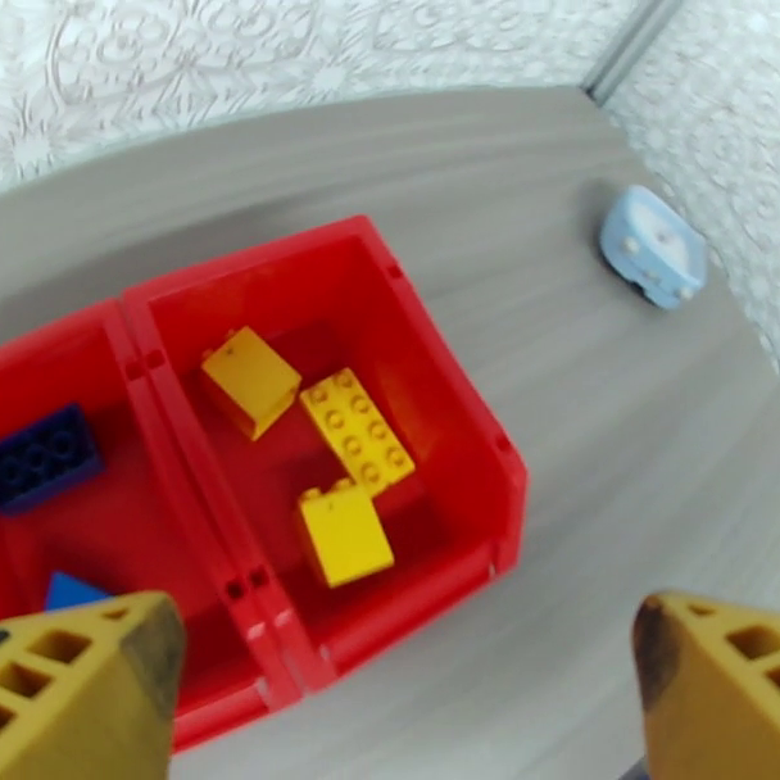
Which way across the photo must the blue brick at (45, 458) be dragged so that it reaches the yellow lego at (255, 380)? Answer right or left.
Right
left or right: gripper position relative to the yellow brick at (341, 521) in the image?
Right
